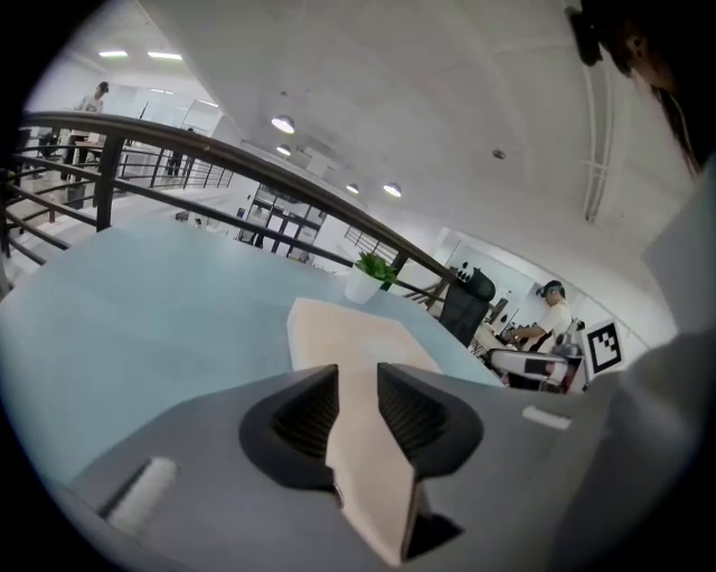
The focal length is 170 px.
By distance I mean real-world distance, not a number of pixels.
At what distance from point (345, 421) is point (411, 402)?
0.08 metres

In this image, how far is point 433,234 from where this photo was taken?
4.29 meters

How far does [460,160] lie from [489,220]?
4.610 ft

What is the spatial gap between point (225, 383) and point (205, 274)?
224 millimetres

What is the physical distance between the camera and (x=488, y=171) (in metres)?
2.53

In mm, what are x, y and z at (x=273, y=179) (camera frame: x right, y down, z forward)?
(-286, -344, 469)

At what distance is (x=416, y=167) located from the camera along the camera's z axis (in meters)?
3.59

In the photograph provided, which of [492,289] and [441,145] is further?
[441,145]

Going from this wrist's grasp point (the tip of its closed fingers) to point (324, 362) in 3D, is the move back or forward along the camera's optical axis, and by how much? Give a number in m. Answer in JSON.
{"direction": "forward", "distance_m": 0.061}

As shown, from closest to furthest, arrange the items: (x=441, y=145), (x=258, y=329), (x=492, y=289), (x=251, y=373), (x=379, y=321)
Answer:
1. (x=251, y=373)
2. (x=258, y=329)
3. (x=379, y=321)
4. (x=492, y=289)
5. (x=441, y=145)

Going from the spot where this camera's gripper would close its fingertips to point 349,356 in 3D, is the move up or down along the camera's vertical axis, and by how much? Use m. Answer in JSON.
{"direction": "down", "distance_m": 0.039}

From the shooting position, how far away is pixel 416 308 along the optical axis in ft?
2.61

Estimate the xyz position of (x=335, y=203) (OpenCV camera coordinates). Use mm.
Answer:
(-95, -301, 600)

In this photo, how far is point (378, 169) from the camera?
4399 millimetres

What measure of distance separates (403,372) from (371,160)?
5.34 meters

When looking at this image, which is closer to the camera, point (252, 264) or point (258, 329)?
point (258, 329)

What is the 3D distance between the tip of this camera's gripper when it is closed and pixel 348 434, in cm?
7.5

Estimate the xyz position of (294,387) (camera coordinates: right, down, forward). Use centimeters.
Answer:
(-3.3, 5.3, 7.5)

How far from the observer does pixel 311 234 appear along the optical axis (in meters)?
6.68

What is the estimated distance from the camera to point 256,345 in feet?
0.66

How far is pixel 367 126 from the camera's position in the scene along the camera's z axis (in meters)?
2.94

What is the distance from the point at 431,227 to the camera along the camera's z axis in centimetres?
435.3

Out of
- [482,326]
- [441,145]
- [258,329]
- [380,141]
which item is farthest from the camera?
[380,141]

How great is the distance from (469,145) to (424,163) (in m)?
1.23

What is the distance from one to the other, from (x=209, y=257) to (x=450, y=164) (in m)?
4.36

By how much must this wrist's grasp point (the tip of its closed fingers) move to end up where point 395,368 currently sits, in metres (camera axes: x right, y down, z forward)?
(0.015, 0.002, -0.009)

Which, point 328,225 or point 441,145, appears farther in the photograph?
point 328,225
